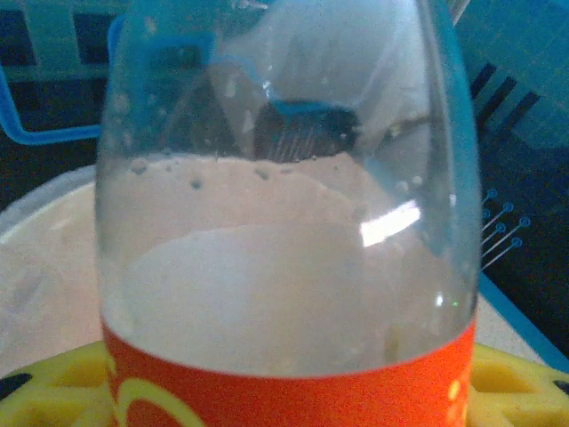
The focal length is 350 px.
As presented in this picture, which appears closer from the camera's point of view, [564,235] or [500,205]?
[564,235]

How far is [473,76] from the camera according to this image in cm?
61.4

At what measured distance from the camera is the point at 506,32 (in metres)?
0.558

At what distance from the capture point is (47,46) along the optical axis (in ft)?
1.126

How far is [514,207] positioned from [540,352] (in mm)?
257

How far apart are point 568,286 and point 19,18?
2.731ft

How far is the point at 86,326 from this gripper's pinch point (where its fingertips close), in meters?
0.224

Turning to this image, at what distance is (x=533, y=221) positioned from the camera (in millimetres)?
599

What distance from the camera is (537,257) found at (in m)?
0.609

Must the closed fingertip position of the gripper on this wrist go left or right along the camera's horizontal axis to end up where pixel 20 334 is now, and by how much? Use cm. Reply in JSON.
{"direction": "left", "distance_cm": 14.3}

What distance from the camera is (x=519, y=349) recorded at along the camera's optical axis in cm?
58.5

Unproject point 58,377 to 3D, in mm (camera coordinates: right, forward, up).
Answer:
(-41, 62, -30)

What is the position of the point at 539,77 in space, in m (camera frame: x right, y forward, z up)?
(0.401, 0.539, 0.213)

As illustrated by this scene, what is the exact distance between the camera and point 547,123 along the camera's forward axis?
546mm

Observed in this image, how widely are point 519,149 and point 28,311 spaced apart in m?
0.694

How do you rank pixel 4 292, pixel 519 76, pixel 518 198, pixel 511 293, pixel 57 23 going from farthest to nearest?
pixel 511 293, pixel 518 198, pixel 519 76, pixel 57 23, pixel 4 292

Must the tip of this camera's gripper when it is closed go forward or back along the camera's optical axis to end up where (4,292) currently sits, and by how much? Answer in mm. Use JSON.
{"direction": "forward", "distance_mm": 72}

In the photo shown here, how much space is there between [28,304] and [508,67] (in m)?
0.701

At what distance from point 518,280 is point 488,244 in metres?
0.083

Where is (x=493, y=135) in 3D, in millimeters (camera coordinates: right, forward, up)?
(375, 614, 138)

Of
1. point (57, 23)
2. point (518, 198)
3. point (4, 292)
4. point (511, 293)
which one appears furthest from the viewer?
point (511, 293)

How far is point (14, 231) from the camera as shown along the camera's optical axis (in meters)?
0.168

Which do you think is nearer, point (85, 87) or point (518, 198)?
point (85, 87)

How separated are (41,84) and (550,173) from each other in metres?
0.726

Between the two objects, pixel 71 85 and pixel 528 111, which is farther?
pixel 528 111

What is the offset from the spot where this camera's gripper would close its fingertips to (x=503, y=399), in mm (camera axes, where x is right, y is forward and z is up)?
(35, -37, 4)

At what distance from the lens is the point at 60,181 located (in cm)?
18.9
